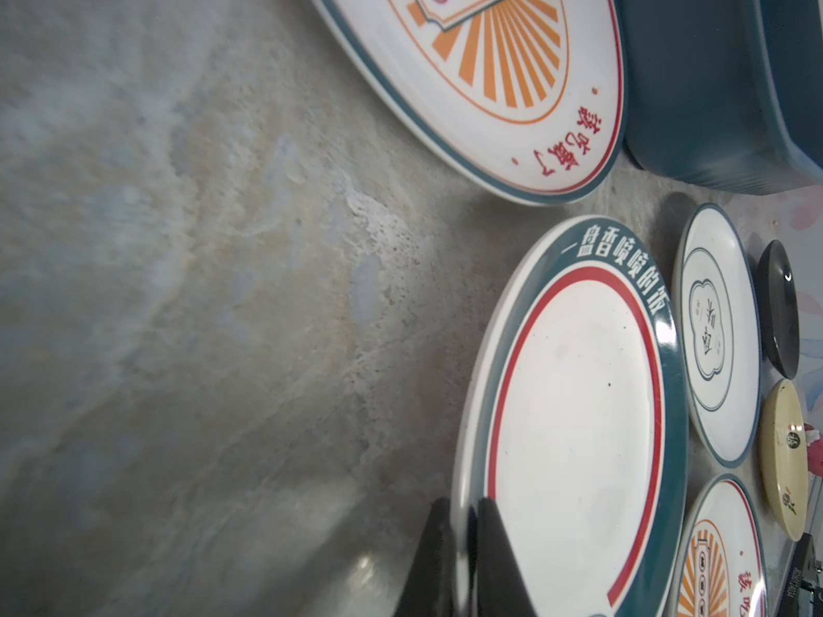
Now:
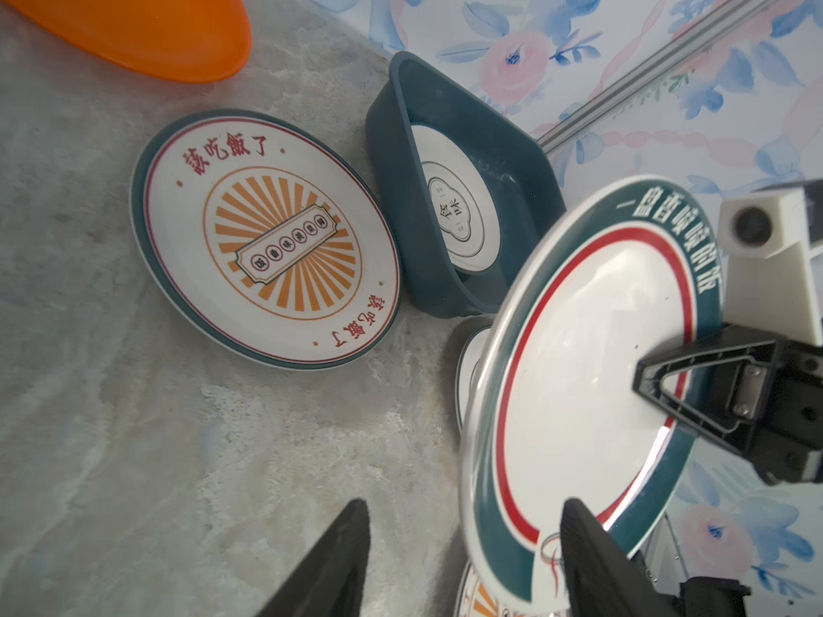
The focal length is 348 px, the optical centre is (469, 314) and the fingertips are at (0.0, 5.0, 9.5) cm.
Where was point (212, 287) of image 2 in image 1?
[372, 8]
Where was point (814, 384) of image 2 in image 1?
out of view
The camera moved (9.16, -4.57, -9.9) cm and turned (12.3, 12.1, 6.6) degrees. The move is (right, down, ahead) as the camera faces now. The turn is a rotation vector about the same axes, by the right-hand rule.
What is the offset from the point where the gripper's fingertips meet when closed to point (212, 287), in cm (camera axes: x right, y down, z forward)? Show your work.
Match in image 1: (372, 8)
Lens distortion: small
Without the rotation = (372, 8) rotated by (-12.3, -12.1, -6.6) degrees = (278, 117)
Shift in y = 117 - 287 = -170 px
Pixels from centre = 117 - 314 = -197 px
Depth = (focal length · move down - pixels from centre · move ahead) / shift = (348 · (-4.57) - (-197) · (-9.9)) / (-170) = (-1590.36 - 1950.3) / (-170) = -3540.66 / (-170) = 20.8 cm
Right of the camera = (x - centre x) · depth / focal length = (212 - 469) · 20.8 / 348 = -15.4 cm
Down from the camera = (y - centre y) · depth / focal length = (287 - 314) · 20.8 / 348 = -1.6 cm
Offset = (right, down, depth) - fingertips = (-15.4, -1.6, 20.8) - (0.0, 5.0, 9.5) = (-15.4, -6.6, 11.3) cm
Would closing now pinch that exact spot? no
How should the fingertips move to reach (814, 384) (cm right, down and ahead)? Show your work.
Match in image 1: out of view, so can't triangulate
Depth by eye ≈ 18.0 cm
Right of the camera ≈ 17.9 cm
Down from the camera ≈ 3.4 cm
Offset = (right, down, depth) - fingertips = (17.9, 3.4, 18.0) - (0.0, 5.0, 9.5) = (17.9, -1.6, 8.5) cm
Would closing now pinch that exact spot? no
